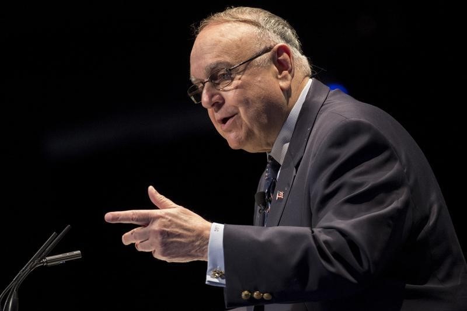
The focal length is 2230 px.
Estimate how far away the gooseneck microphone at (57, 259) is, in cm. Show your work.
Edges: (39, 263), (81, 254)
Physical span parallel to the image plane ~ 8.5 cm
Apparent span = sqrt((81 - 39)**2 + (263 - 254)**2) = 43 px
Depth = focal length * physical span / apparent span = 2230 * 8.5 / 43 = 440.8 cm
